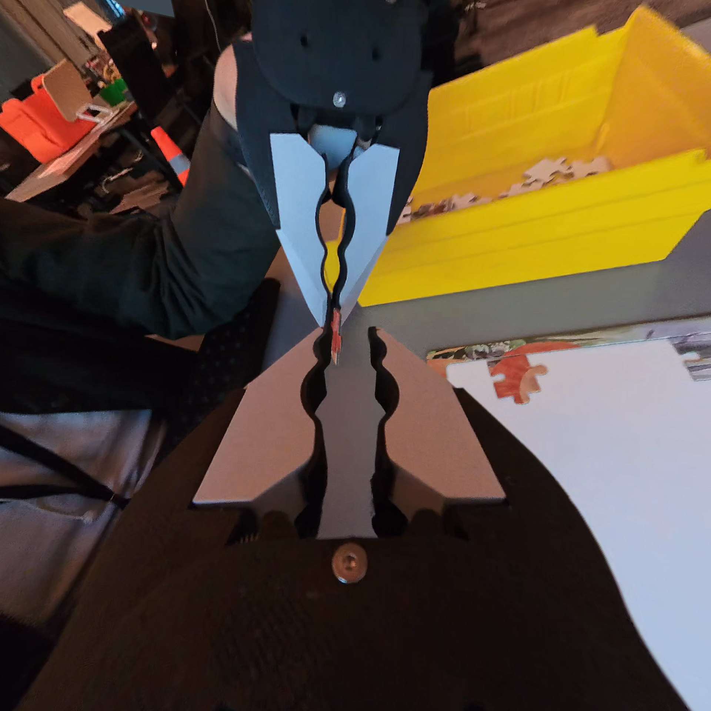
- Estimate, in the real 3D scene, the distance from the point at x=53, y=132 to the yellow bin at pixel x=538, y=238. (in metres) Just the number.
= 3.027
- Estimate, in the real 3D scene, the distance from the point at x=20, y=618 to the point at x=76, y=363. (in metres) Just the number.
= 0.212
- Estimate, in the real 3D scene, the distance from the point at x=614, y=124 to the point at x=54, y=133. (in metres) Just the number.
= 3.015
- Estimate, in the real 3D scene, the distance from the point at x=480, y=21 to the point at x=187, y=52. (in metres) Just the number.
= 2.331
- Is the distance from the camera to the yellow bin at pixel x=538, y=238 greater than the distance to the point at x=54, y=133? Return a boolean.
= False
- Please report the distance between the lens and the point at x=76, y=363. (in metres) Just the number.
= 0.296
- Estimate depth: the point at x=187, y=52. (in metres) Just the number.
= 2.291
